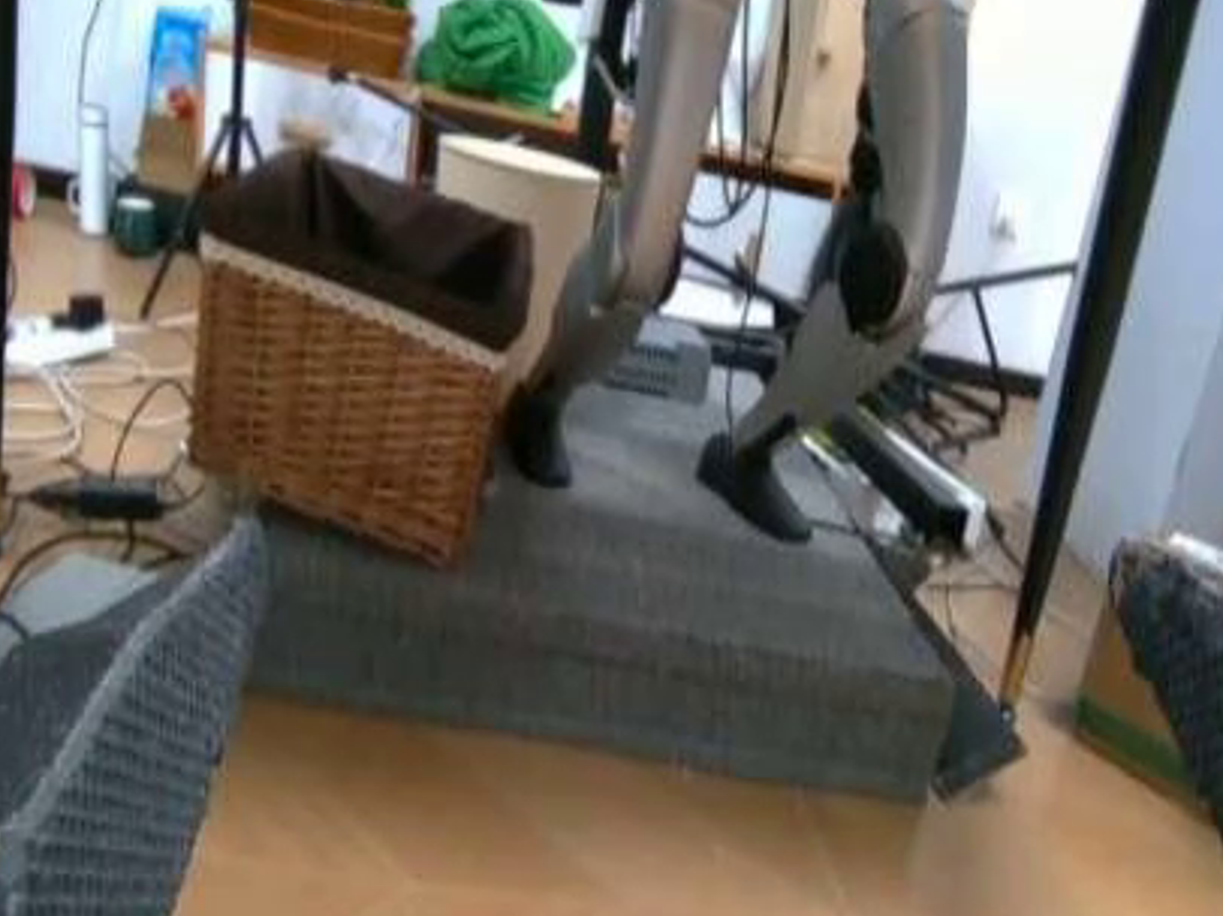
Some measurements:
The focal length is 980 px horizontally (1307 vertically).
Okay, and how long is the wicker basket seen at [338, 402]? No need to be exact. 30 cm
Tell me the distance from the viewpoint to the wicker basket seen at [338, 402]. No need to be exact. 98 cm
